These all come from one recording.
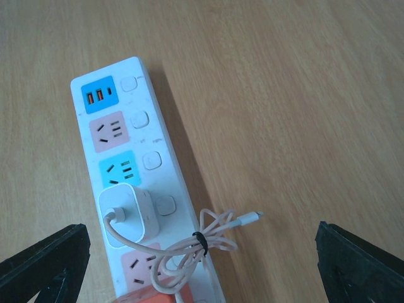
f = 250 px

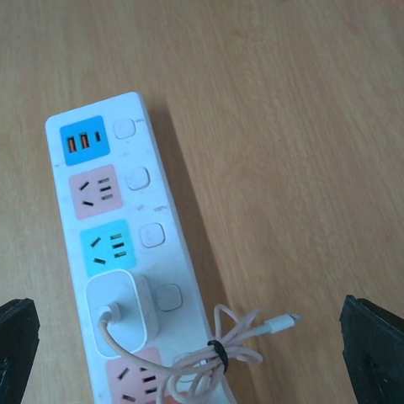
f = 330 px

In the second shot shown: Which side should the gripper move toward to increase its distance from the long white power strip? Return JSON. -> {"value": "right"}
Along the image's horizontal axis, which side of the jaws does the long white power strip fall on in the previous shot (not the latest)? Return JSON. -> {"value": "left"}
